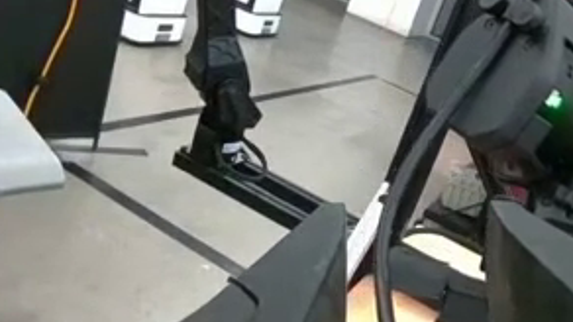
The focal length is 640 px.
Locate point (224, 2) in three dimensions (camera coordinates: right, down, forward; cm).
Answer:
(-6.3, -16.5, 66.1)

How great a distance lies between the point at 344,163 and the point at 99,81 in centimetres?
116.2

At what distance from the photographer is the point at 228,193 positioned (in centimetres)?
74.4

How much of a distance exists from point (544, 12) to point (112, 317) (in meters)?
1.583

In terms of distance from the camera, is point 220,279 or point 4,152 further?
point 220,279

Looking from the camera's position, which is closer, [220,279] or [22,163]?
[22,163]

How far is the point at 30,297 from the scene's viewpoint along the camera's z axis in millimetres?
1664

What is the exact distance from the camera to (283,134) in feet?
10.190

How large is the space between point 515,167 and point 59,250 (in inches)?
68.88

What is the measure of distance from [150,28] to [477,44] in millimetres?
3480

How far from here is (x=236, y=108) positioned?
0.716 metres

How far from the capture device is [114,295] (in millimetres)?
1759

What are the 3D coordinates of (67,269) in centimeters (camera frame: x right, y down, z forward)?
(-58.2, 29.0, 179.3)

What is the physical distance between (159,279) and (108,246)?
0.651ft

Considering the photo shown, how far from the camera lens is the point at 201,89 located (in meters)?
0.710

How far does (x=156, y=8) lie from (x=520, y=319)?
3.695 m

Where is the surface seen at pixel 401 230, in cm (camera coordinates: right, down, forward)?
(12.2, 7.2, 66.0)

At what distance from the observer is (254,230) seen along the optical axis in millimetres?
2255

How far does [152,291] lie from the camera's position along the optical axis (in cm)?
181.5

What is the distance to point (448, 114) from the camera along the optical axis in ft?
0.955
